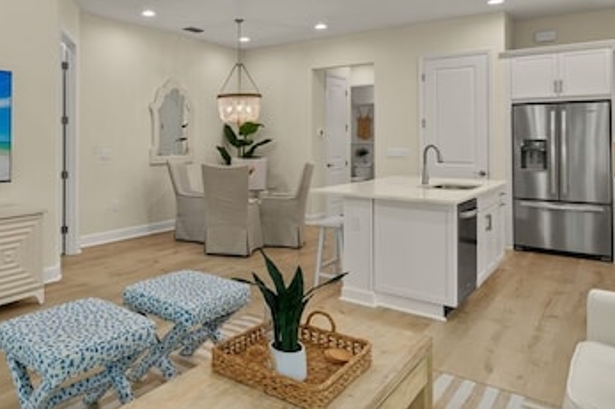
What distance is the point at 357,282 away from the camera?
4102 millimetres

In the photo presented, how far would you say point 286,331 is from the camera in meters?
1.67

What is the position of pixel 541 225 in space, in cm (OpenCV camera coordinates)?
(244, 17, 602)

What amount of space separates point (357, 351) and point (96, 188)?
14.8 ft

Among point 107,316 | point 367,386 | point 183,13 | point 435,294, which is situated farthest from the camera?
point 183,13

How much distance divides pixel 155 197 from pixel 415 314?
383 cm

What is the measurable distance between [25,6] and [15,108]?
2.94ft

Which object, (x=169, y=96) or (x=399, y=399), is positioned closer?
(x=399, y=399)

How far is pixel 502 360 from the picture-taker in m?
3.23

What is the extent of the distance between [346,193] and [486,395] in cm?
163

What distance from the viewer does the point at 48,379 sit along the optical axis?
1.72m

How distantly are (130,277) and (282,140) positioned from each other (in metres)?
3.97

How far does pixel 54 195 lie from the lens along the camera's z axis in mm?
4065

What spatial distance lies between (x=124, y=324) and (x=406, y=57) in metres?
5.60

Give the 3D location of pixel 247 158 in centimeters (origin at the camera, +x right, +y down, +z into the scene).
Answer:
(-94, -70, 727)

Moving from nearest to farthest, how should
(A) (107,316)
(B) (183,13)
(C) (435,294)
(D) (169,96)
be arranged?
(A) (107,316) → (C) (435,294) → (B) (183,13) → (D) (169,96)

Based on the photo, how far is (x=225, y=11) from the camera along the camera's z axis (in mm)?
5467

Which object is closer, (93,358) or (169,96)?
(93,358)

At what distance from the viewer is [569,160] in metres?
5.81

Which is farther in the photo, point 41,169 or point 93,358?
point 41,169

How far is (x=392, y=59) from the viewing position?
672 centimetres

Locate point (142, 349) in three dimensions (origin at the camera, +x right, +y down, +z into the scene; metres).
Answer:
(-0.71, 0.61, 2.06)

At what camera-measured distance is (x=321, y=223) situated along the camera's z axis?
13.8 ft
